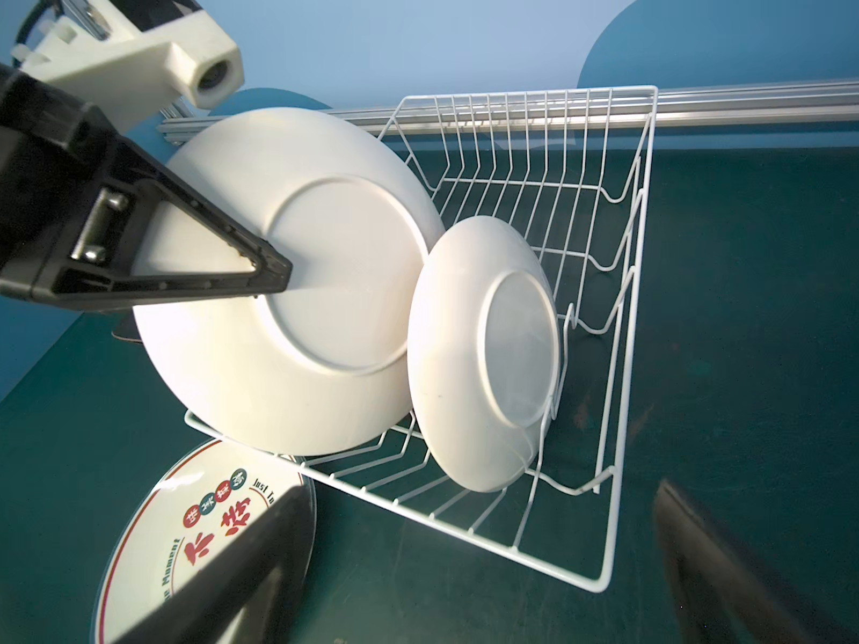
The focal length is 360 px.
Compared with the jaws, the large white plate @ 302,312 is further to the left in the image.
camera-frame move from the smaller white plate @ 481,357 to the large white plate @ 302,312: 96 millimetres left, 31 millimetres up and 49 millimetres back
